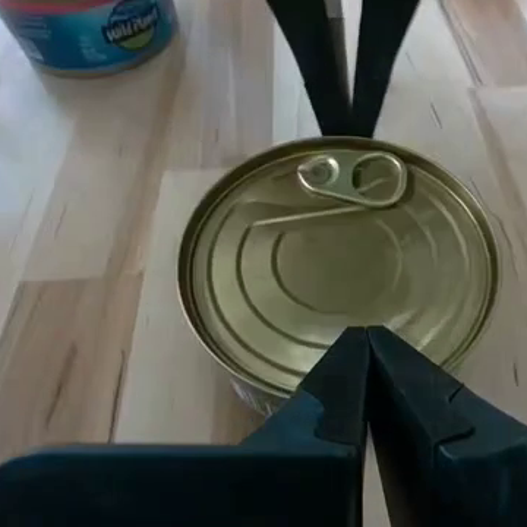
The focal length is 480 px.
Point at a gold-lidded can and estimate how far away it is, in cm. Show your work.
Pixel: (338, 234)
Opposite edges: (182, 300), (490, 228)
Span in pixels = sqrt((490 - 182)**2 + (300 - 228)**2) = 316 px
Real span ~ 8.6 cm
Depth = focal length * real span / span in pixels = 480 * 8.6 / 316 = 13.1 cm
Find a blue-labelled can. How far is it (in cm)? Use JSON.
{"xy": [84, 37], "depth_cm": 21.3}
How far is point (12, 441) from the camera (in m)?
0.134
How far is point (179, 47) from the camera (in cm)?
23.8
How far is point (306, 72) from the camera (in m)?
0.145
